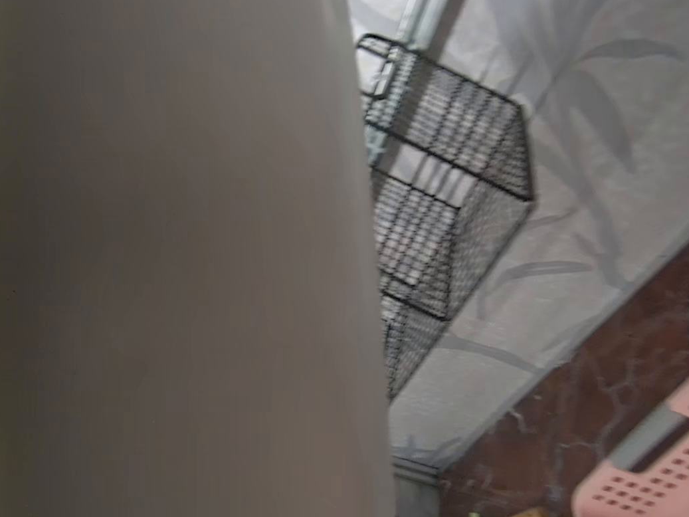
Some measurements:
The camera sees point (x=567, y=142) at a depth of 495 millimetres.
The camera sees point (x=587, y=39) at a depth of 433 millimetres.
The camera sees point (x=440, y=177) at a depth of 505 millimetres.
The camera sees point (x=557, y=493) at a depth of 570 millimetres.
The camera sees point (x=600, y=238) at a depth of 558 millimetres.
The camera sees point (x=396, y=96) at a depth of 456 millimetres.
